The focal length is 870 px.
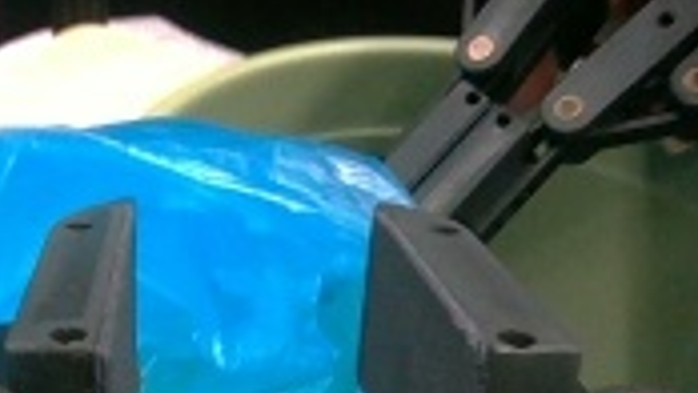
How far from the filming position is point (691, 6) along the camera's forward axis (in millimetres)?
181

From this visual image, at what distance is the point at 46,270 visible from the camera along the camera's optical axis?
8.5 cm

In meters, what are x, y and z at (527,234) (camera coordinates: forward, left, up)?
(0.320, -0.059, -0.014)

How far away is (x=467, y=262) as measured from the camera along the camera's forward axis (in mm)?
94

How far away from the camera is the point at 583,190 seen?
31.3 centimetres

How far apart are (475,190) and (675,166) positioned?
0.14 m

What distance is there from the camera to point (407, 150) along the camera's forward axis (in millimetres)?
186

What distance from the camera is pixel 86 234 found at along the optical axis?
0.309 ft

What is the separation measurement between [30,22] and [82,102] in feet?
3.48

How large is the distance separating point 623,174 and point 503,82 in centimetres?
12.5

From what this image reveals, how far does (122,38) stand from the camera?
2.343 feet

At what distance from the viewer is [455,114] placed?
185 mm

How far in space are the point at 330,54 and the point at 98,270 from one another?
0.21 metres

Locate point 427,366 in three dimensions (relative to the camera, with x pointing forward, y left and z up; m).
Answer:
(0.089, -0.007, -0.017)

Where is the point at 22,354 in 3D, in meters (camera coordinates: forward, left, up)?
(0.070, 0.028, -0.014)

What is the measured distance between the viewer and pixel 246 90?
27.1 cm
